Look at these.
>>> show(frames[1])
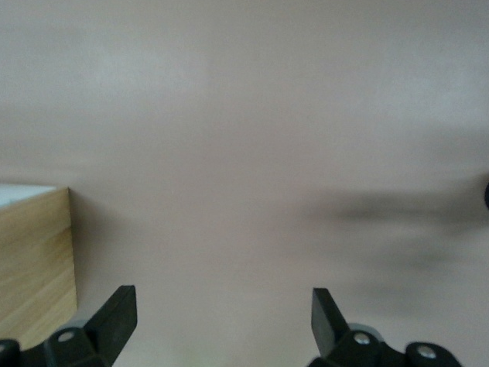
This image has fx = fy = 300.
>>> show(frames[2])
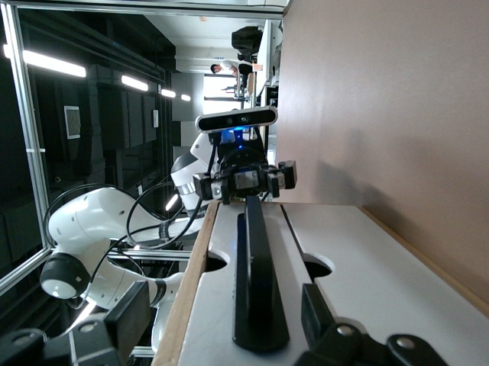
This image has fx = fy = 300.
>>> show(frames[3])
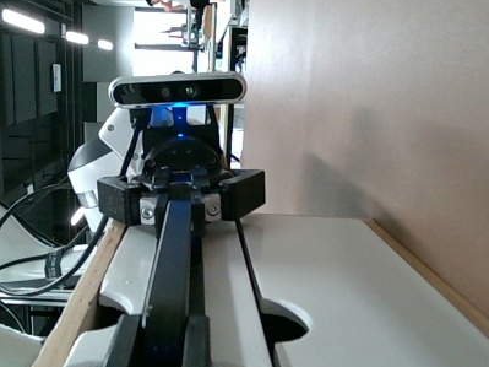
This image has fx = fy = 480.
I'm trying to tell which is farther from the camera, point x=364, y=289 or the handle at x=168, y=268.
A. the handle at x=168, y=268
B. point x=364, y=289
B.
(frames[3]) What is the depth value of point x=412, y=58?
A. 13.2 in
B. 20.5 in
A.
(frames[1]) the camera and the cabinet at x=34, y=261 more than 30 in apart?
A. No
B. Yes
A.
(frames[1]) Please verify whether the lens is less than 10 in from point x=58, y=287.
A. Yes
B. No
B.
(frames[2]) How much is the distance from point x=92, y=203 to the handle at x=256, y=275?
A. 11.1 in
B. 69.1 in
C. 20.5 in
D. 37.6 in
C.
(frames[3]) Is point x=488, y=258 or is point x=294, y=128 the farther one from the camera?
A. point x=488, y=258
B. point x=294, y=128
B.
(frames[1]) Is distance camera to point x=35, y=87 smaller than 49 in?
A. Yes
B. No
A.
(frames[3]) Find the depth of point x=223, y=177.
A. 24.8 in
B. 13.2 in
B.
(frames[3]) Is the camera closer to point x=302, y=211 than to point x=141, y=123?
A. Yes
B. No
B.
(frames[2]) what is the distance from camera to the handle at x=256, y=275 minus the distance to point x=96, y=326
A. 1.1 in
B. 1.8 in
B.
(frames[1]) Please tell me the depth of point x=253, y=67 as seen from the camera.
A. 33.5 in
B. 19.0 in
B.
